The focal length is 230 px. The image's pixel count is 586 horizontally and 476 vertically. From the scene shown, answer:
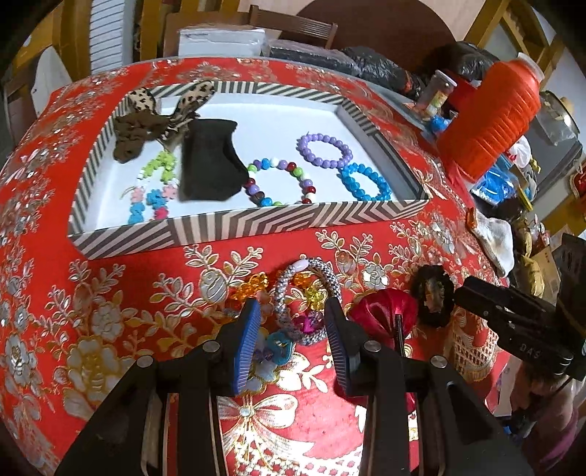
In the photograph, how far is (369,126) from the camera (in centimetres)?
27.5

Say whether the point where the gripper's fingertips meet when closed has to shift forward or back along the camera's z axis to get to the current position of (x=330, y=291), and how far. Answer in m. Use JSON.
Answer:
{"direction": "forward", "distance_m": 0.035}

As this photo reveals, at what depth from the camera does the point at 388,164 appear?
26.0cm

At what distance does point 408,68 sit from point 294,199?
1416 millimetres

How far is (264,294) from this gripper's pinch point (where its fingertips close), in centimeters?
3.0

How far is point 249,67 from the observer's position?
14.86 inches

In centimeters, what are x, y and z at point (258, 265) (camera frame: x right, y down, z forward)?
(-2.6, 1.4, 16.3)

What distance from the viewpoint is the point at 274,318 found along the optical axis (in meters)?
0.146

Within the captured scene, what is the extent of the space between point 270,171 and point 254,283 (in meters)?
0.116

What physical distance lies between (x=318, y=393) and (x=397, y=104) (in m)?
0.744

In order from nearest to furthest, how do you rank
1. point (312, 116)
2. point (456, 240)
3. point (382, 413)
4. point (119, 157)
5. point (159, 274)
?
1. point (382, 413)
2. point (159, 274)
3. point (119, 157)
4. point (456, 240)
5. point (312, 116)

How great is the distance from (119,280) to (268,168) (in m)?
0.168

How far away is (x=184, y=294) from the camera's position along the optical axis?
0.137 metres

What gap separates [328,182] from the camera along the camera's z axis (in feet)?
0.744

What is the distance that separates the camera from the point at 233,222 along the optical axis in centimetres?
14.3

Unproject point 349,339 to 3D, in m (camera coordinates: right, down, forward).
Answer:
(0.022, 0.036, 0.080)

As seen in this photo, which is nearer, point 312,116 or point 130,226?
point 130,226

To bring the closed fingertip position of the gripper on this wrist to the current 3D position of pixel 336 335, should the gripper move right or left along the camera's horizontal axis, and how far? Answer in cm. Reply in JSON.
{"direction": "right", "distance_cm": 1.8}

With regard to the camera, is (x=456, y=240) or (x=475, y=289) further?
(x=456, y=240)

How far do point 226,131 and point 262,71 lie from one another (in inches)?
12.87

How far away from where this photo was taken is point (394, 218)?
0.734 feet

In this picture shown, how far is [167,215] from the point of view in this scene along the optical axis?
15.4 cm

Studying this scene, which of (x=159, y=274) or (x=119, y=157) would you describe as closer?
(x=159, y=274)

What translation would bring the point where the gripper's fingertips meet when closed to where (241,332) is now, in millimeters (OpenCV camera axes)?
(-22, 1, -43)

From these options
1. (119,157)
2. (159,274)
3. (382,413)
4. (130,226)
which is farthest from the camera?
(119,157)

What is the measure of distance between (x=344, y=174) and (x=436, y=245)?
14.1 centimetres

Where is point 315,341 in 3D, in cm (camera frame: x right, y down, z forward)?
(1.4, 6.2, 13.7)
